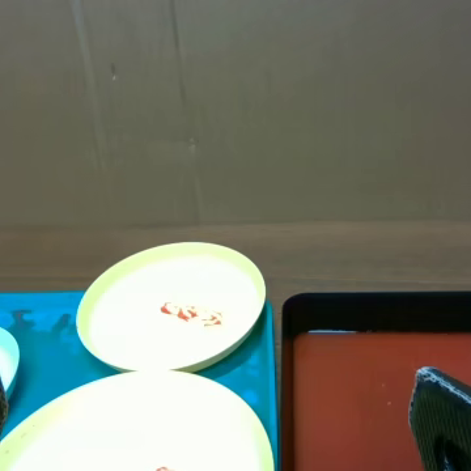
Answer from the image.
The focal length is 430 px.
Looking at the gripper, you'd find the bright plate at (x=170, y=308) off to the left in this shot.
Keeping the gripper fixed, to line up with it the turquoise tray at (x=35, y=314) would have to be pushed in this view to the right.
